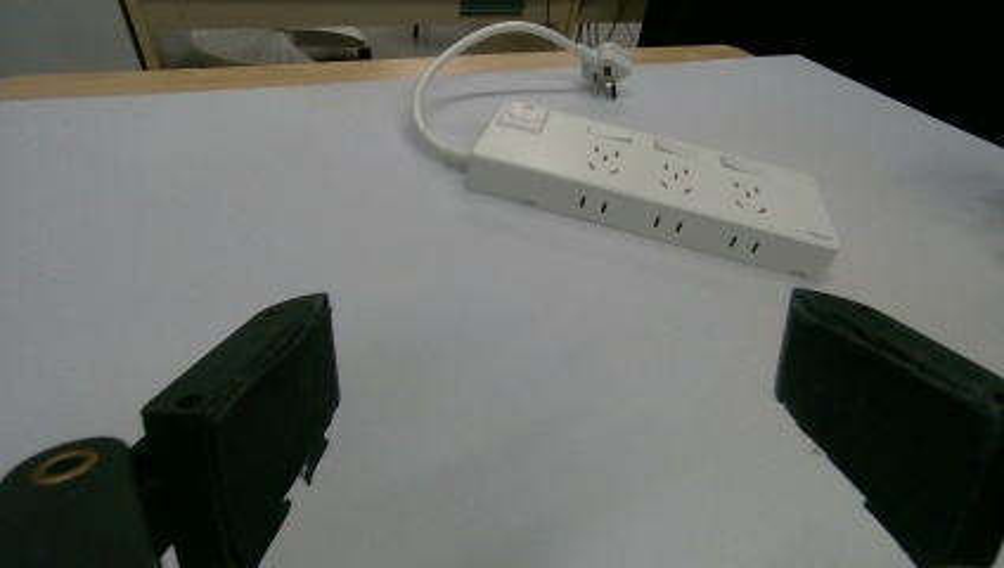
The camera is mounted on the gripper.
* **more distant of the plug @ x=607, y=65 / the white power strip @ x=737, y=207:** plug
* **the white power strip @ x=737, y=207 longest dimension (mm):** 211
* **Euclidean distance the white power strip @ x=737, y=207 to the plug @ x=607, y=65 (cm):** 20.2
